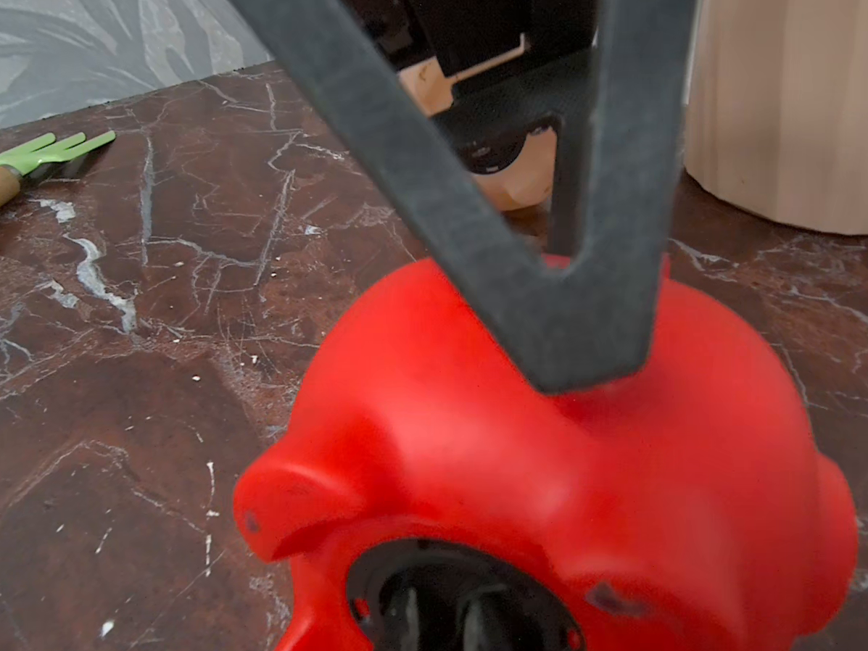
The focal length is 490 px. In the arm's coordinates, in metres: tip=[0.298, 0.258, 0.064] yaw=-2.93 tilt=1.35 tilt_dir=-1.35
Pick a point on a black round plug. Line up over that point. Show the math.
Black round plug: pixel (542, 636)
Going straight down, the gripper lands at: (441, 609)
Offset right in the image ≈ 0.017 m
Offset up in the image ≈ -0.011 m
Image right, in the arm's axes = (cos(yaw), sin(yaw)) = (cos(-2.93), sin(-2.93)) = (-0.978, -0.210)
Image up, in the arm's axes = (-sin(yaw), cos(yaw)) = (0.210, -0.978)
Move = offset right × image right + offset up × image up = 0.017 × (-0.978, -0.210) + (-0.011) × (0.210, -0.978) = (-0.019, 0.007) m
Target = tip + move = (0.298, 0.258) + (-0.019, 0.007) = (0.279, 0.265) m
Distance to move = √((-0.019)² + 0.007²) = 0.02025 m
Lined up before the move (within 0.02 m)? 0.02025 ≥ 0.02, so no
